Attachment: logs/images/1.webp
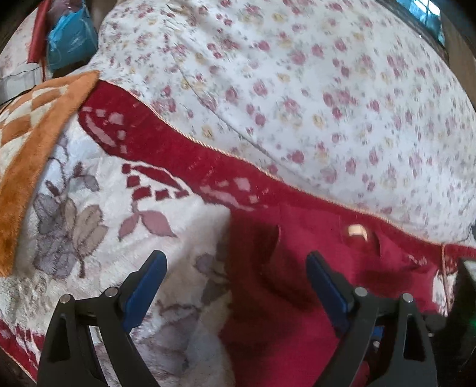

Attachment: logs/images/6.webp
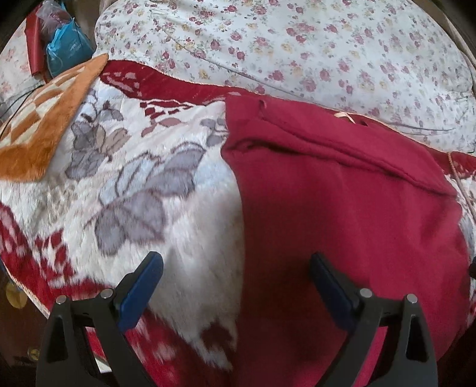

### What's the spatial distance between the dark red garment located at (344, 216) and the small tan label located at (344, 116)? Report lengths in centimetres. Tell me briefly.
Close to 25.7 cm.

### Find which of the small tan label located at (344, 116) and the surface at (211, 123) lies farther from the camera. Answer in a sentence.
The small tan label located at (344, 116) is further away.

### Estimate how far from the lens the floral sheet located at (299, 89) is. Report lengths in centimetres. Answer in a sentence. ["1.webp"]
I'd say 29.5 cm.

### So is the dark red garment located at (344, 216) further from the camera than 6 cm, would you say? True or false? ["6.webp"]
true

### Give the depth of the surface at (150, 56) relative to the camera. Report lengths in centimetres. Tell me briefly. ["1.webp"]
About 29.4 cm from the camera.

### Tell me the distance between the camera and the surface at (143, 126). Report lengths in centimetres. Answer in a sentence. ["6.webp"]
It's about 27.4 cm away.

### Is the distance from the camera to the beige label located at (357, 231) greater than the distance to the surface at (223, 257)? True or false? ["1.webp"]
true

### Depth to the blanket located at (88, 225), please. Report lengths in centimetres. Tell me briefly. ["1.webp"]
Estimated at 18.1 cm.

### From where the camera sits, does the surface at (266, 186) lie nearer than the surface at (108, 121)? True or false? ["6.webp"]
true

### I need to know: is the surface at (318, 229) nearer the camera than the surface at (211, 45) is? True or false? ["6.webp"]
true

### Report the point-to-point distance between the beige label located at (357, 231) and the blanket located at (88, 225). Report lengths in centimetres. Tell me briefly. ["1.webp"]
Roughly 40.4 cm in a straight line.

